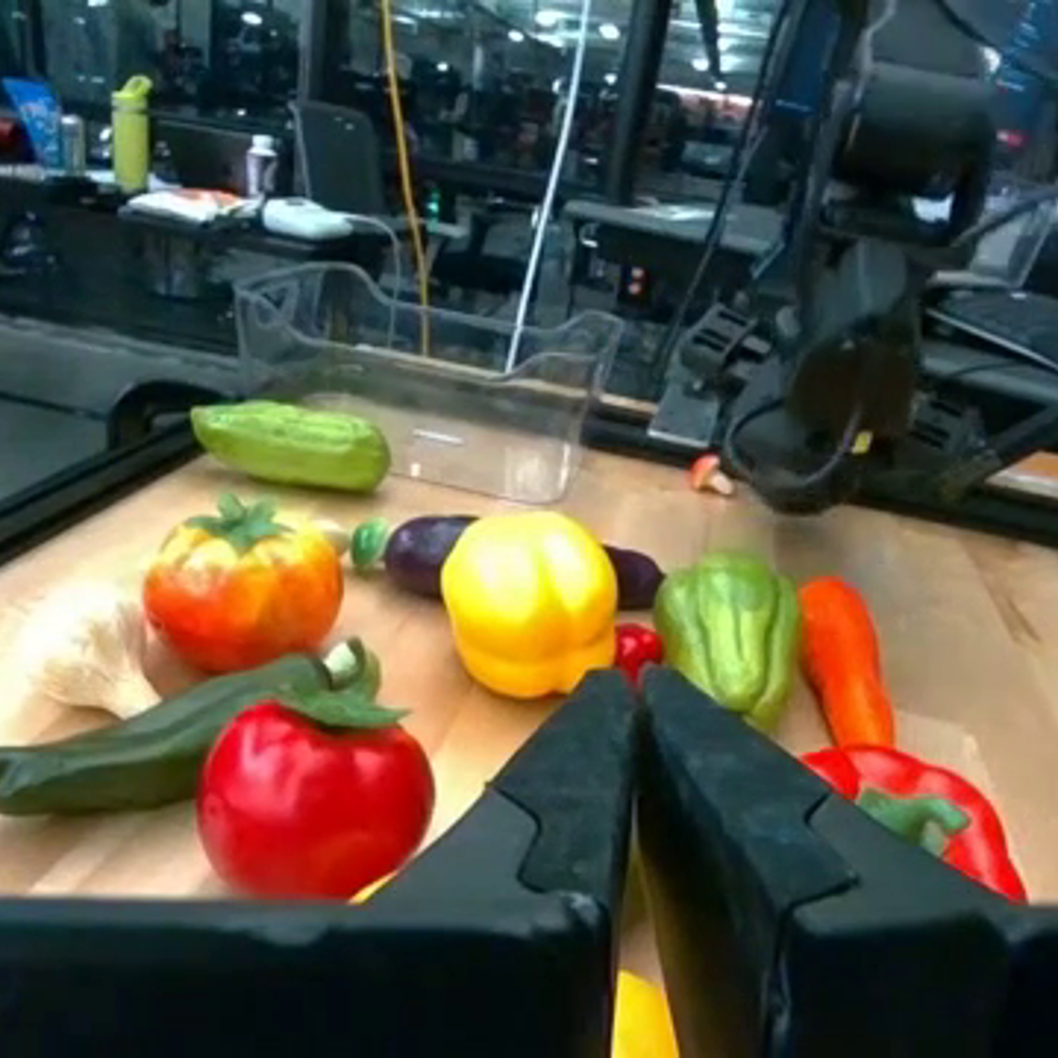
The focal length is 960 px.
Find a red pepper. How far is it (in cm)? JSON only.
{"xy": [921, 797], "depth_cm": 27.3}
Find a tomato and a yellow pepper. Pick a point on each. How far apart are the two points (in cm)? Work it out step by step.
Tomato: at (248, 571), depth ≈ 38.8 cm
Yellow pepper: at (527, 574), depth ≈ 40.8 cm
Difference in the image plane ≈ 11.4 cm
Depth difference = 40.8 - 38.8 = 2.0 cm
Total distance = √(difference in the image plane² + depth difference²) = √(11.4² + 2.0²) = 11.6 cm
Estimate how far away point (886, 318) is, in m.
0.429
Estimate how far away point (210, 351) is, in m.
3.541
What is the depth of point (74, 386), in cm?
331.1
